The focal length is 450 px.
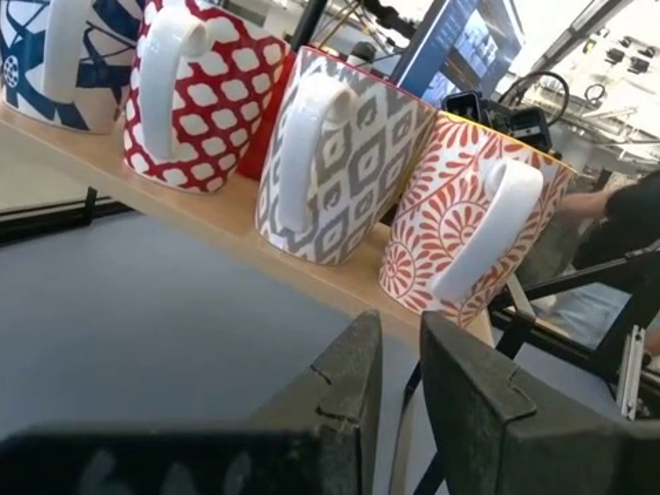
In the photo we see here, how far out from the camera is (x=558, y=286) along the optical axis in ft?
2.322

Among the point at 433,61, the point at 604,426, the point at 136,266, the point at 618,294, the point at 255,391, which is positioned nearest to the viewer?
the point at 604,426

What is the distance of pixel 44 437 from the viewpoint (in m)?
0.036

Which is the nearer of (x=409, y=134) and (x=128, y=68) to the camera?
(x=409, y=134)

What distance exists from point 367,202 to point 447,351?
0.578ft

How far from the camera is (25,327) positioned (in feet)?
1.102

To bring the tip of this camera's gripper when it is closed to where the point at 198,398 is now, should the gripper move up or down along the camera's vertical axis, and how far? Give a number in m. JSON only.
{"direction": "down", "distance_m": 0.091}

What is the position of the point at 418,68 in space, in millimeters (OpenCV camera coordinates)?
(187, -377, 925)

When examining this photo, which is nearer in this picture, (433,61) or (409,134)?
(409,134)

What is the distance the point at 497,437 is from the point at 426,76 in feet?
3.321

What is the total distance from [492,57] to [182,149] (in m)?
1.178

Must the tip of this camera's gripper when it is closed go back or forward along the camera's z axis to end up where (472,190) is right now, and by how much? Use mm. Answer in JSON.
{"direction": "forward", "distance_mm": 110}

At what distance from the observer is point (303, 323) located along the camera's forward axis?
1.606ft

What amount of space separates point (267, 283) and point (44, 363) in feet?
0.865

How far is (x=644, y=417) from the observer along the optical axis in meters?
0.616

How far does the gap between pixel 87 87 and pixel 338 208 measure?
0.600 ft

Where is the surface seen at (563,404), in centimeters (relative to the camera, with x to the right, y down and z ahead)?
(3.3, 2.2, 6.0)

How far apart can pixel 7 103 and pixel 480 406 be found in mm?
352

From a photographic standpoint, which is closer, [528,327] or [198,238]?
[528,327]

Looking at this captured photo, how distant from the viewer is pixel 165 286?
0.456 m

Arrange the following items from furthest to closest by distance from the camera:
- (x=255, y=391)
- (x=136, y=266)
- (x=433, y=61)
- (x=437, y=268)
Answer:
(x=433, y=61)
(x=136, y=266)
(x=255, y=391)
(x=437, y=268)

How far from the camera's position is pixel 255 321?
1.499 ft

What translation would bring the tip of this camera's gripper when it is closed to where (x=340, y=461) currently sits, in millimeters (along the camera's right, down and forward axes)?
(-17, -1, -68)

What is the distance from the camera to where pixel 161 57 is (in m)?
0.233

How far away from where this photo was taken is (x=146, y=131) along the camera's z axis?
25.8 centimetres

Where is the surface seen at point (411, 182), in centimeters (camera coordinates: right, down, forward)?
(4.7, -3.8, 25.5)

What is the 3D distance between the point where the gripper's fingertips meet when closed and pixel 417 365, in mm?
415
